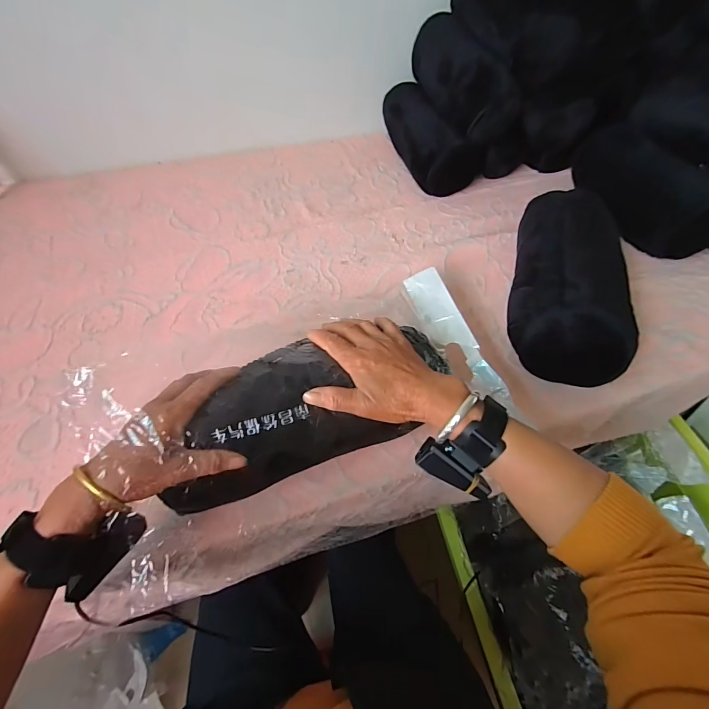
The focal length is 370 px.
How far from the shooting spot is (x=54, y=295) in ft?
1.800

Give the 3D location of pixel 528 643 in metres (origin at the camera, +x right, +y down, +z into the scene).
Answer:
(0.237, 0.395, 0.510)

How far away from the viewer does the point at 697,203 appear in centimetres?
56.2

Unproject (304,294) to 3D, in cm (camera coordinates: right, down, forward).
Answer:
(-7.8, -9.5, 57.5)

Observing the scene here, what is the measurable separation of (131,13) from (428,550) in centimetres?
116.8

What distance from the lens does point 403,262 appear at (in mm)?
623

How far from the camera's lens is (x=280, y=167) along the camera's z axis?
78.3 centimetres

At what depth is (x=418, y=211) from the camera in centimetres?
70.2

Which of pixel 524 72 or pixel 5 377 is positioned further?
pixel 524 72

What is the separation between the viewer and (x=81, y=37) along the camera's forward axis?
680 millimetres

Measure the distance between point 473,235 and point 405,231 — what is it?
12.3 cm

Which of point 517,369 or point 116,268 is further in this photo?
point 116,268

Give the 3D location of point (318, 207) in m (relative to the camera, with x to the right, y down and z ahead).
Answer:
(-0.069, -0.283, 0.699)

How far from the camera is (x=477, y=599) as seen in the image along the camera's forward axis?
58.2 cm

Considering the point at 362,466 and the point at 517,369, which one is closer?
the point at 362,466

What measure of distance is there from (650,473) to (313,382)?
0.638 meters

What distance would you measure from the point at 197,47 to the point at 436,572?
1.169 meters

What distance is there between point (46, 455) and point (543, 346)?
59.8 centimetres

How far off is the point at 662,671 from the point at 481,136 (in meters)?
0.719

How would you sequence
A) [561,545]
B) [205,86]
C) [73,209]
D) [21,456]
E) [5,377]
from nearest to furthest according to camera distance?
[561,545], [21,456], [5,377], [73,209], [205,86]

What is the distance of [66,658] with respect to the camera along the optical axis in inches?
31.16

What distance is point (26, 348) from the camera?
49.5 centimetres

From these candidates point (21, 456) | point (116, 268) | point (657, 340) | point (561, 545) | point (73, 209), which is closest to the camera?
point (561, 545)
